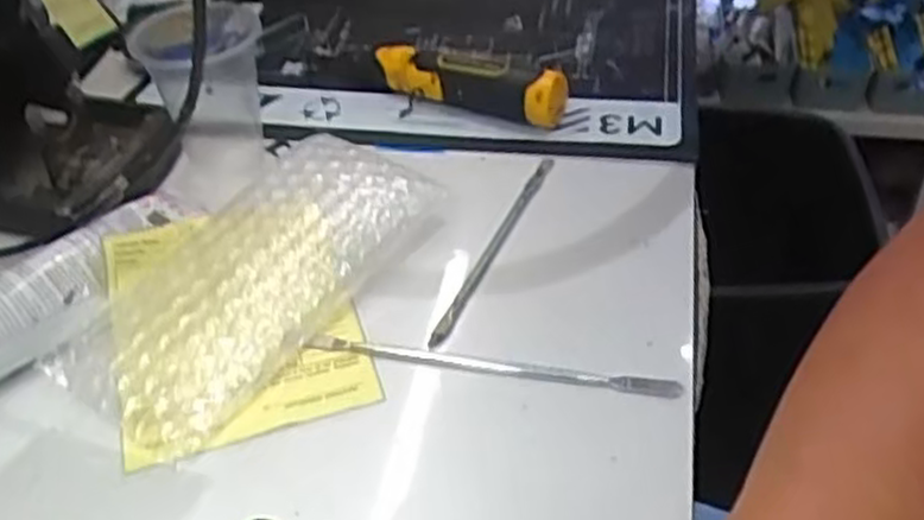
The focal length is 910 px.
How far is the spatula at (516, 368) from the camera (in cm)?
38.4
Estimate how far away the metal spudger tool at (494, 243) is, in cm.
44.6
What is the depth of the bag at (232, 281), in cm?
41.9
